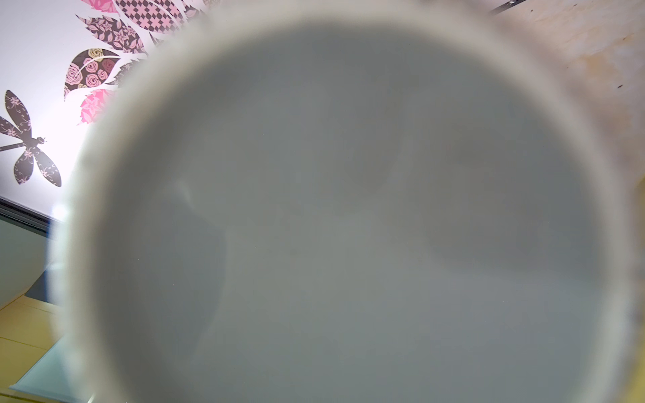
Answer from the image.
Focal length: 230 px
Less than 16 in between the lens and the surface at (110, 61)?
No.
The surface at (106, 83) farther than the surface at (315, 311) by, in inches?
17.5 in.
Where along the depth axis is the surface at (108, 79), counting from the camera, in inches?
21.2 in.
